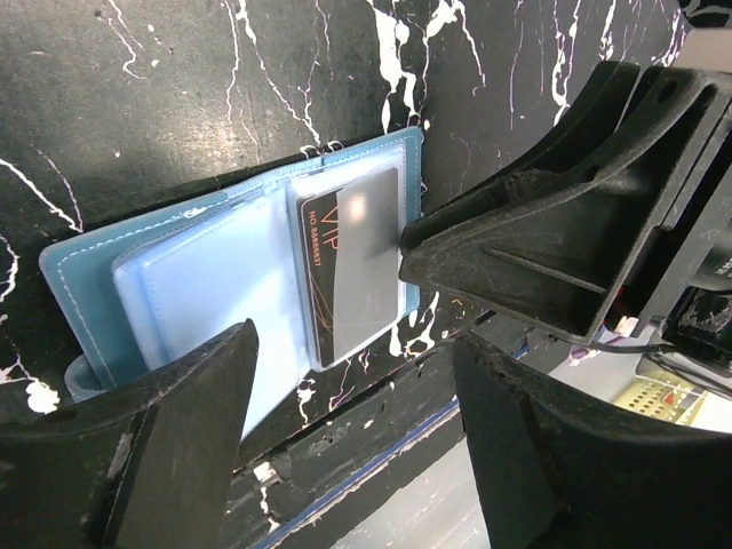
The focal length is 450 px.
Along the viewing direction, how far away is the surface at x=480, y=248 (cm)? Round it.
18 centimetres
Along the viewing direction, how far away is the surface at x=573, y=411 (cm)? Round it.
8 centimetres
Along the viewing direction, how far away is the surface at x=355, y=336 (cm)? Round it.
22 centimetres
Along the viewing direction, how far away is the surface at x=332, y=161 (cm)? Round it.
18 centimetres
